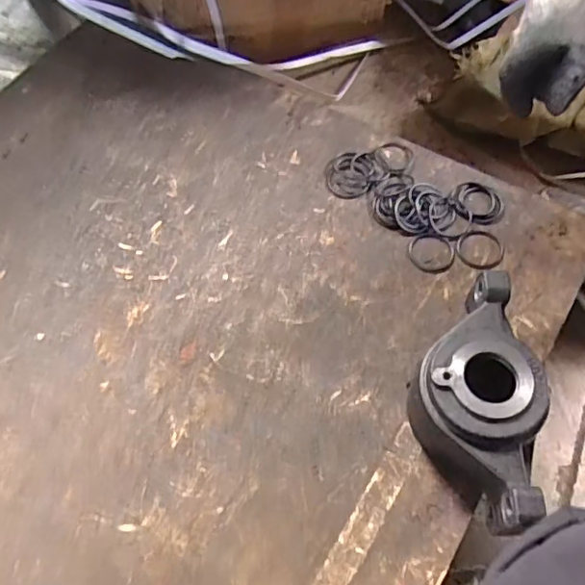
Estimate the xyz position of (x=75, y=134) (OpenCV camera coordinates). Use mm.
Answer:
(-309, -226, 809)

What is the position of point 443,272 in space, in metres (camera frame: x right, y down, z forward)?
(0.174, -0.023, 0.655)

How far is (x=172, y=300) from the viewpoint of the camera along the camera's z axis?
2.149ft

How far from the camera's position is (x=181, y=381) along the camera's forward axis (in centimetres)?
60.2

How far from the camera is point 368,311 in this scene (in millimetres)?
640

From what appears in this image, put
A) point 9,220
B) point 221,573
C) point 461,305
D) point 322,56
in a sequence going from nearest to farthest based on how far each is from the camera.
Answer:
point 221,573, point 461,305, point 9,220, point 322,56

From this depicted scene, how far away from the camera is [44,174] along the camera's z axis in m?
0.749

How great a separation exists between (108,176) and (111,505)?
1.412 feet

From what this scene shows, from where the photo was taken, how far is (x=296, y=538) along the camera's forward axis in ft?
1.706

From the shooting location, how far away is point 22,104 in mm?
843

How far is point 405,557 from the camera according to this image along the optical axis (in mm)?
511

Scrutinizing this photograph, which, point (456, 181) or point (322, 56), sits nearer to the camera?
point (456, 181)

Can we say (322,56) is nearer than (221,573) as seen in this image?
No

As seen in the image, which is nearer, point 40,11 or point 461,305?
point 461,305

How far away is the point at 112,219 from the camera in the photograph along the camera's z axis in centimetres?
72.3

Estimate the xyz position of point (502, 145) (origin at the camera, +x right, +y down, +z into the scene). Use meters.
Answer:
(0.348, -0.243, 0.938)

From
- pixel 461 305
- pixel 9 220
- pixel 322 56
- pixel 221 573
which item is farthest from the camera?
pixel 322 56

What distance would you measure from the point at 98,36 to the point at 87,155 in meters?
0.238

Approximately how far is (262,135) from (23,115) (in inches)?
13.64

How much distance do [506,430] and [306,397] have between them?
0.671ft

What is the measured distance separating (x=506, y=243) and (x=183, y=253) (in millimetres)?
389

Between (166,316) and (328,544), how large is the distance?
297 millimetres

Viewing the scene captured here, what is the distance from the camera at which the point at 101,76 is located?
0.890 m
